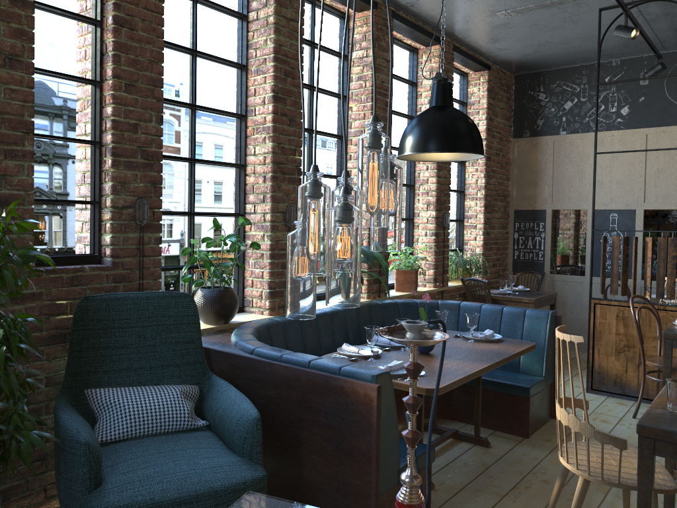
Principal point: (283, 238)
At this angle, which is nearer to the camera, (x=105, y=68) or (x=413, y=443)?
(x=413, y=443)

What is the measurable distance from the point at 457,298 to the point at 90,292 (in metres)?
4.34

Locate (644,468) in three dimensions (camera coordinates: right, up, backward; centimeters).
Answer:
(135, -85, -217)

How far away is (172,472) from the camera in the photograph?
7.09 ft

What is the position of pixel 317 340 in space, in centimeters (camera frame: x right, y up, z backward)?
(23, -69, -396)

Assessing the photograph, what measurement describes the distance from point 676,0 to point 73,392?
5.41m

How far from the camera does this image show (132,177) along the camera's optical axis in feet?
10.0

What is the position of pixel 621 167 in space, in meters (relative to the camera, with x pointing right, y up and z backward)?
(3.75, 0.79, -6.46)

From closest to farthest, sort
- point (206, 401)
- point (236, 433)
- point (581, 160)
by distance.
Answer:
point (236, 433) < point (206, 401) < point (581, 160)

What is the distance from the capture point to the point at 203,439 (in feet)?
8.28

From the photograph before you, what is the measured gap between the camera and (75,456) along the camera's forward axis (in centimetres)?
209

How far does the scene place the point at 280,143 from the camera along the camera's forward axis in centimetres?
394

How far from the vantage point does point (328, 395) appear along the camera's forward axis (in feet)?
8.37

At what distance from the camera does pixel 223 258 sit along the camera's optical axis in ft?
12.1

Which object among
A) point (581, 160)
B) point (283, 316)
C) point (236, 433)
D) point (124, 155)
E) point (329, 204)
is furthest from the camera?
point (581, 160)

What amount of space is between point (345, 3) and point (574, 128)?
3635 mm

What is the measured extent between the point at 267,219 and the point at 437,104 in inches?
51.2

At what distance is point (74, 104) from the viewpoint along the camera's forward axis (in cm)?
295

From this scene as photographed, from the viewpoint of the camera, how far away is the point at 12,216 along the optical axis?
102 inches

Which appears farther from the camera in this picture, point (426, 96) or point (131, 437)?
point (426, 96)

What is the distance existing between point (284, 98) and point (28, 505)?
9.11 ft

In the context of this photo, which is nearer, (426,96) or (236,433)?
(236,433)

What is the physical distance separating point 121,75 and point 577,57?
548 cm
